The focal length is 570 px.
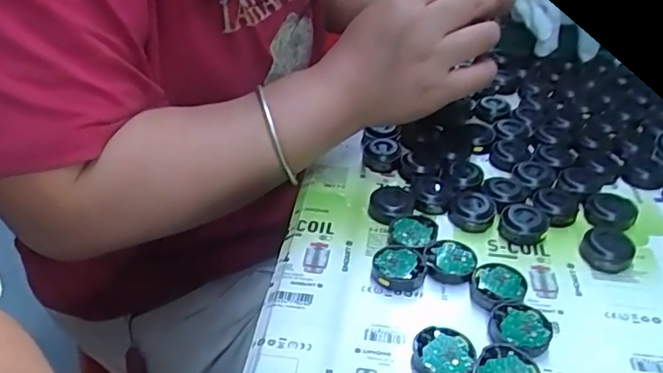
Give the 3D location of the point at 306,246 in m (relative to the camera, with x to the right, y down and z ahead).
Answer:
(-0.015, 0.038, 0.358)

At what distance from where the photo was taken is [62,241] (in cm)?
37.4

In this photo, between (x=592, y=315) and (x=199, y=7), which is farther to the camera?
(x=199, y=7)

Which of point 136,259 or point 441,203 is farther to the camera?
point 136,259

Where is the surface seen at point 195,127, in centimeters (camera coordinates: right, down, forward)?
(-8.9, -3.9, 37.3)

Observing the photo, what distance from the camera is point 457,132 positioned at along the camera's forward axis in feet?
1.484

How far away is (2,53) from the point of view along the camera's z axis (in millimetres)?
314

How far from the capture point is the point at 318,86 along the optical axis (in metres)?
0.369

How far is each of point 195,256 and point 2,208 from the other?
0.190 m

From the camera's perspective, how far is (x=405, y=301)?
1.066ft

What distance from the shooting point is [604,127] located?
0.460 m

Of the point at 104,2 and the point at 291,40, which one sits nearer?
the point at 104,2

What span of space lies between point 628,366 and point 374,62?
8.74 inches

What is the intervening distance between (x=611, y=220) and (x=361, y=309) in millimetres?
179

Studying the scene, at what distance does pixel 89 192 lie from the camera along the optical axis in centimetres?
35.5

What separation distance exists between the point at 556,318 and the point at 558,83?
0.285m

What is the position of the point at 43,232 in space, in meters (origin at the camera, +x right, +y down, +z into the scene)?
(-0.188, 0.030, 0.370)

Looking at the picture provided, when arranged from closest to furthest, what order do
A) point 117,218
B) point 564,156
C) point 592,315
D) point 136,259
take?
point 592,315 < point 117,218 < point 564,156 < point 136,259

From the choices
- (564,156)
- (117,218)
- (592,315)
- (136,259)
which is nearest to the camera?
(592,315)

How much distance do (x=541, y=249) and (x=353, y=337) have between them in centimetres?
13.9

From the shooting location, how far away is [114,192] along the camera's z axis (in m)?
0.360

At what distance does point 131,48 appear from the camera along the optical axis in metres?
0.357

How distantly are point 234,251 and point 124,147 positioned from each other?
213mm
